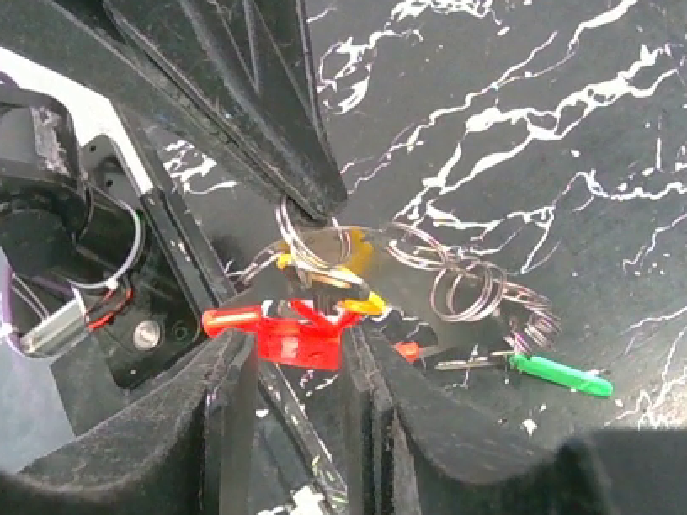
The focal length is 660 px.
Input: Estimate, in the real 3D scene, the distance from the spot at pixel 339,5 to the spot at pixel 362,152.
A) 123 mm
B) 259 mm
C) 543 mm
D) 1140 mm
Output: A
Input: So how far away from us is the spot at pixel 339,5 in this picture?
A) 840 mm
B) 146 mm
C) 468 mm
D) 261 mm
Output: C
Input: How much distance lies between the spot at pixel 660,12 and the spot at pixel 159,473, point to point?
A) 668 mm
B) 408 mm
Output: B
Input: Estimate the distance from the camera to the spot at pixel 110,381.
A) 423 mm
B) 1242 mm
C) 2128 mm
D) 725 mm
Output: A
Input: the spot at pixel 583,381 vs the spot at pixel 346,39, which is further away
A) the spot at pixel 583,381
B) the spot at pixel 346,39
Output: B
Input: Estimate the real-world distance between the spot at pixel 110,381 and the spot at pixel 583,381.
A) 495 mm
B) 285 mm
C) 859 mm
D) 1490 mm
Output: B
Input: Which of the spot at pixel 159,473 and the spot at pixel 660,12 is the camera farther from?
A) the spot at pixel 159,473
B) the spot at pixel 660,12
Output: B
Input: Range to the spot at pixel 362,152?
A) 644 mm
B) 273 mm
C) 178 mm
D) 419 mm
Output: D
